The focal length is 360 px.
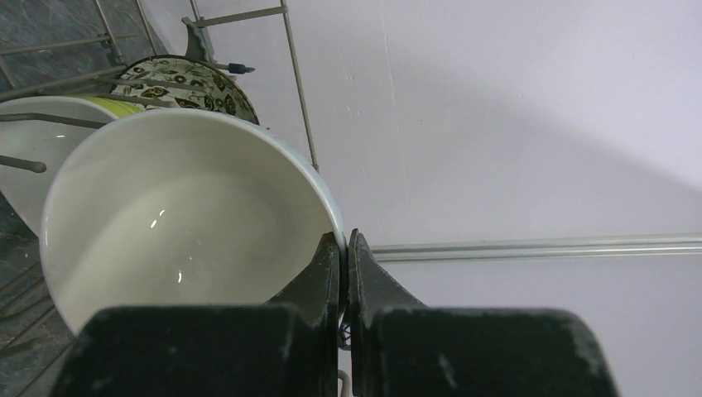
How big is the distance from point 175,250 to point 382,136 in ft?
1.255

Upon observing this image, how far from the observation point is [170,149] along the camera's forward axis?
0.481 ft

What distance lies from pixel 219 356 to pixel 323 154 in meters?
0.528

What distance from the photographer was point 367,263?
10.6cm

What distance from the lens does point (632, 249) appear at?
66.3 cm

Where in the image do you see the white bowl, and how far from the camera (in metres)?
(182,223), 0.177 metres

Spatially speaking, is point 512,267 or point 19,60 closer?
point 19,60

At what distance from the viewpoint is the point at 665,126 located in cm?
46.6

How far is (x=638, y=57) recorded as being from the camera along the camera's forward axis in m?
0.400

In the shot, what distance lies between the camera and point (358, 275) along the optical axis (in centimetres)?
9.6

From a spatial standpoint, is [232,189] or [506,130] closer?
[232,189]

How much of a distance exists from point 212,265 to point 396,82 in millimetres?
344

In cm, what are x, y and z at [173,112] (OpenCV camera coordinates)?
(-6.1, -3.0, 12.3)

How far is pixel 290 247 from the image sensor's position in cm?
17.8

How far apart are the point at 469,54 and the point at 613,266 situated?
52.8cm

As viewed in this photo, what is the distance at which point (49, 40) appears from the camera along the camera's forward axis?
0.264 meters

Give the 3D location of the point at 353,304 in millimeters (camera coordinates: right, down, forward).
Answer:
(1, 22, 76)

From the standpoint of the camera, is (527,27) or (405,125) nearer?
(527,27)
